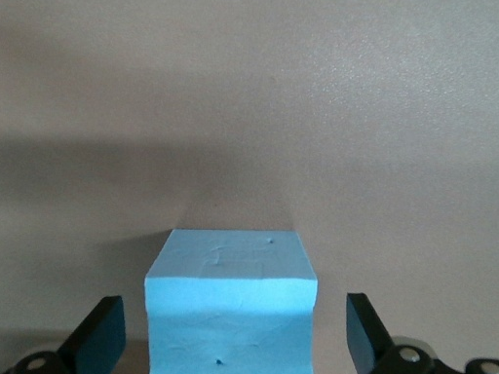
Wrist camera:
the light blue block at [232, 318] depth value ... 126 mm
